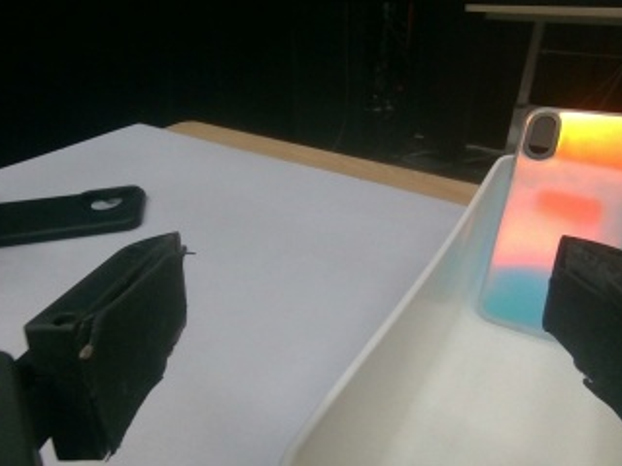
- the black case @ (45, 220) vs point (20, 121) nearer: The black case @ (45, 220).
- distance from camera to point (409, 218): 40.5 cm.
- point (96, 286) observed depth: 7.0 cm.
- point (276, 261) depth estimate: 35.4 cm.
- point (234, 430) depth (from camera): 22.6 cm.
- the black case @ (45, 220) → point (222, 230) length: 16.5 cm.
